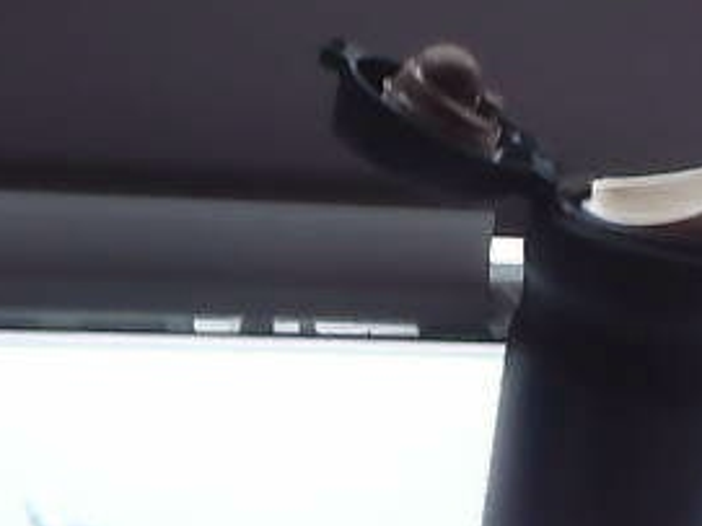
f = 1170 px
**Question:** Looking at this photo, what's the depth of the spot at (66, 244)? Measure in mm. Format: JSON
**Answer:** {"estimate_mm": 739}

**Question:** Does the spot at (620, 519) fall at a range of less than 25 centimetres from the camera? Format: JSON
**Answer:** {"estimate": false}

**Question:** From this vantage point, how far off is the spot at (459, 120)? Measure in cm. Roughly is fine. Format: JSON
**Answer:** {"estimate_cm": 32}

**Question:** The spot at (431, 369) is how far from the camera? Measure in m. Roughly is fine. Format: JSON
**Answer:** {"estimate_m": 0.69}

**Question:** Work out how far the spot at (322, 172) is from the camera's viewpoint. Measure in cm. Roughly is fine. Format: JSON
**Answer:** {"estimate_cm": 80}

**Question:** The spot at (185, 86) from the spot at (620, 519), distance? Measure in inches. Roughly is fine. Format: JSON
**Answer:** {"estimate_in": 20}

